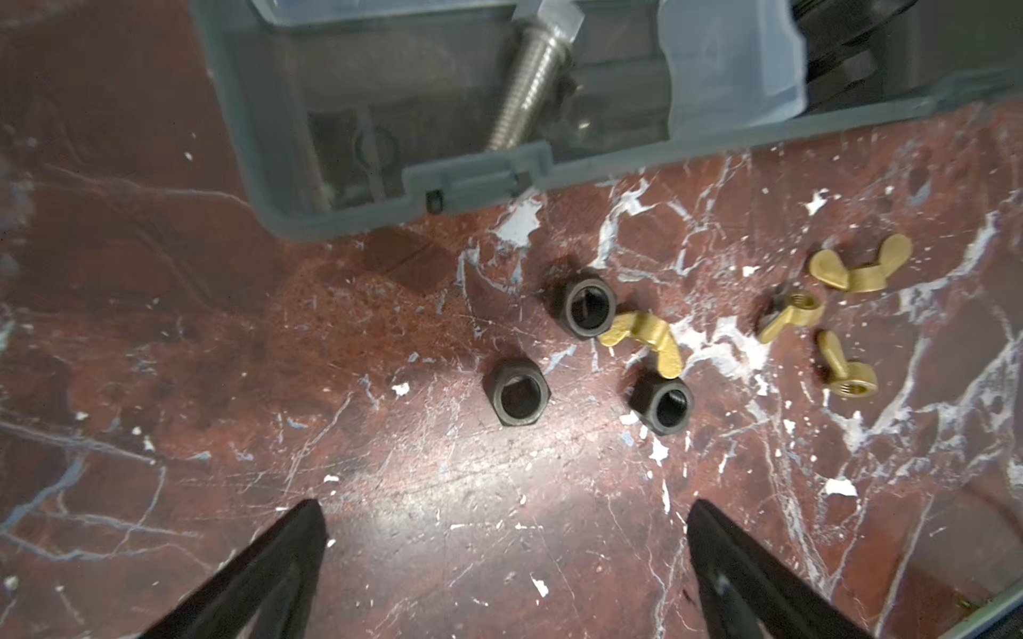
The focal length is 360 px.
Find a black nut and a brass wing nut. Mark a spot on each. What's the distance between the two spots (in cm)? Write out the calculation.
Black nut: pixel (662, 398), depth ≈ 16.6 cm
Brass wing nut: pixel (868, 278), depth ≈ 17.7 cm
Offset across the image ≈ 12.0 cm
Depth offset = 17.7 − 16.6 = 1.1 cm
Total distance = √(offset across the image² + depth offset²) = √(12.0² + 1.1²) = 12.1 cm
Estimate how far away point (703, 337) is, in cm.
17.6
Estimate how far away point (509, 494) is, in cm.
16.1
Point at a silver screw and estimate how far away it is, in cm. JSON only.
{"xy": [559, 34], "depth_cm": 11.6}
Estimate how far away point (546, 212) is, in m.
0.15
